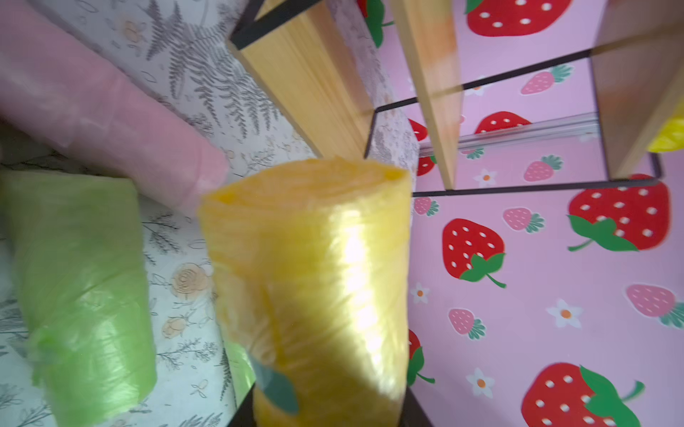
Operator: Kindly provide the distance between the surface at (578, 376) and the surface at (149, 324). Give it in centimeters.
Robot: about 78.5 centimeters
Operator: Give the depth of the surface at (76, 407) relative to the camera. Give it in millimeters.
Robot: about 129 millimeters
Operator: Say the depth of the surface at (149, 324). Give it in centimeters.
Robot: about 16.1 centimeters
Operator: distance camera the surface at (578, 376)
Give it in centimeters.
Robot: about 51.6 centimeters
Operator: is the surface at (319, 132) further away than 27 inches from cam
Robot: no
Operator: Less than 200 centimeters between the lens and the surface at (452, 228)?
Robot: yes
